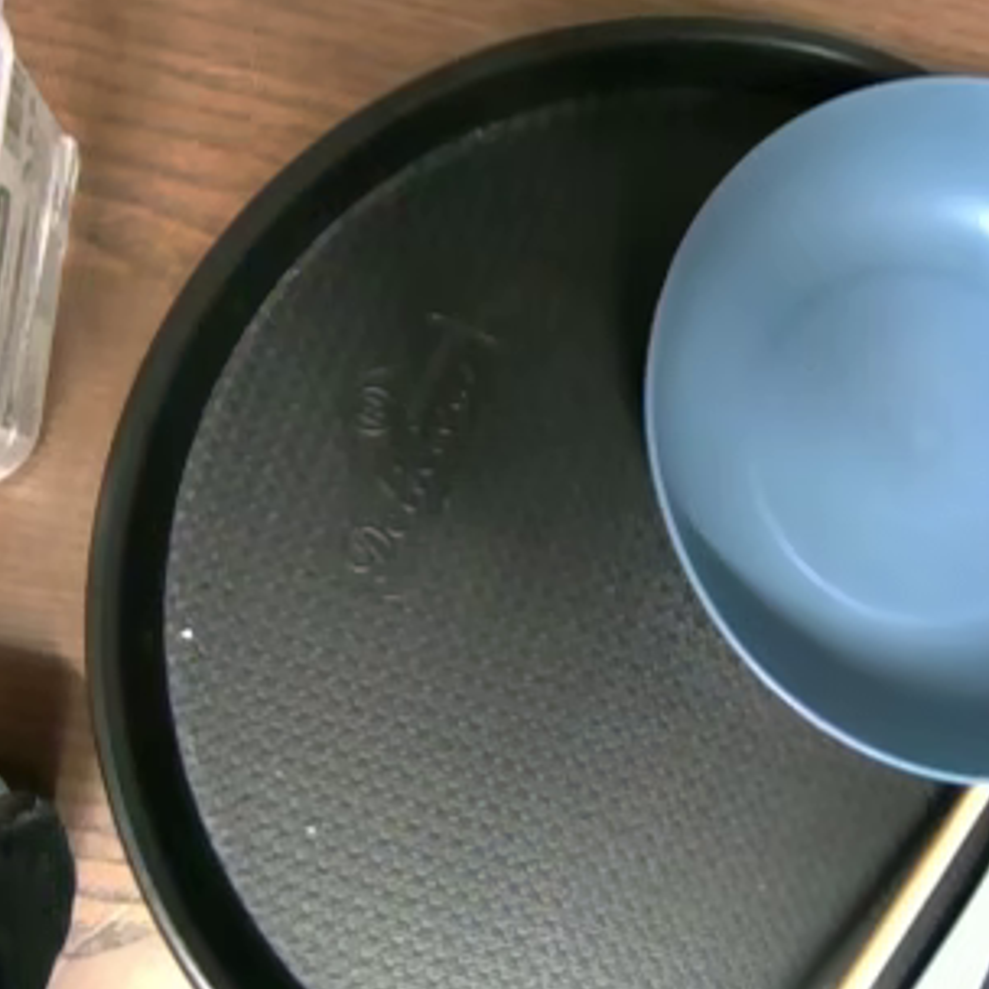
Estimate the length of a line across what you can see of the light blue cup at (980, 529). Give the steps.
Physical size ≈ 20.0 cm
Edge pixels: (980, 79), (980, 779)
Size in pixels = 779 − 79 = 700 px
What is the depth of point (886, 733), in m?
0.29
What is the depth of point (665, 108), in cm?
34.4
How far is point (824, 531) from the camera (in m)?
0.33
